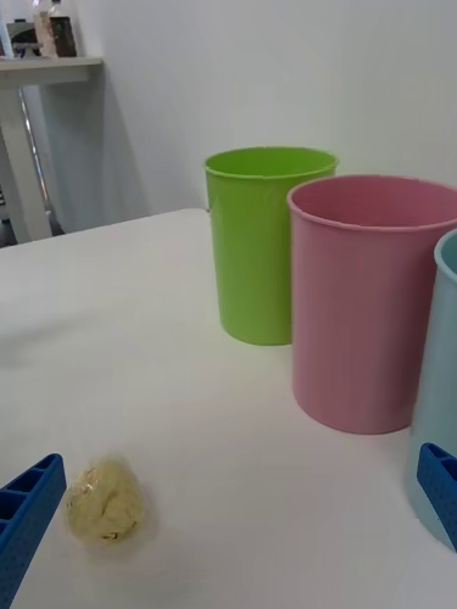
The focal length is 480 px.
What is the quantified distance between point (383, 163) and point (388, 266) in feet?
1.024

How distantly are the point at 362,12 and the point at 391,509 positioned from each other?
0.576m

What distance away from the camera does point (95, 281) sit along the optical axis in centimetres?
82.9

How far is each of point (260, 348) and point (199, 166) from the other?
637mm

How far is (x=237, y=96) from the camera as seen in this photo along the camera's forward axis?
90.8 centimetres

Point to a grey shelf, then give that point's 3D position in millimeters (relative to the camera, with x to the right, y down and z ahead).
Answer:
(12, 74), at (-642, -684, 1460)

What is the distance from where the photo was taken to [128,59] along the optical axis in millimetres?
1341

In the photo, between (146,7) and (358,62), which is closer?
(358,62)

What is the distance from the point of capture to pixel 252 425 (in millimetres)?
501

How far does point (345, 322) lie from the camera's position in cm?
42.1

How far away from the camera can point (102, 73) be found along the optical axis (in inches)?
61.73

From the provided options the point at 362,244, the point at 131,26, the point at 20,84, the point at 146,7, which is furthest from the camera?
the point at 20,84

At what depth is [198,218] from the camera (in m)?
1.087

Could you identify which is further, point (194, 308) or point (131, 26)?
point (131, 26)

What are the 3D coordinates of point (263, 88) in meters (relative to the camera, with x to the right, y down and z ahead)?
(0.061, -0.367, 0.827)

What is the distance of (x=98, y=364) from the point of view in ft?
2.007

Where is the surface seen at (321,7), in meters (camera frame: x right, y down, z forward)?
(0.126, -0.404, 0.662)

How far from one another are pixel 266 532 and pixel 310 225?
0.259 metres
